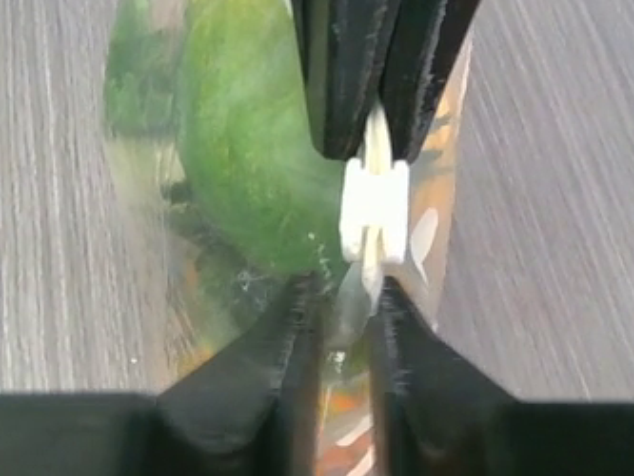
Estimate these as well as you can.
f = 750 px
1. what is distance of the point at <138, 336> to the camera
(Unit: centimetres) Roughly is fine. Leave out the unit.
35
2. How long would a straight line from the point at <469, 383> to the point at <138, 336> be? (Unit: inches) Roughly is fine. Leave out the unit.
11
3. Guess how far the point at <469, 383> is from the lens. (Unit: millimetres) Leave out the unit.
90
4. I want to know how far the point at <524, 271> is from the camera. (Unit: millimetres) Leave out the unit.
407
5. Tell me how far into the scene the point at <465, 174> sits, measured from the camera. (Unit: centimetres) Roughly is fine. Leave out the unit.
42
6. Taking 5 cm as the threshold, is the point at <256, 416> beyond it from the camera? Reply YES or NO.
YES
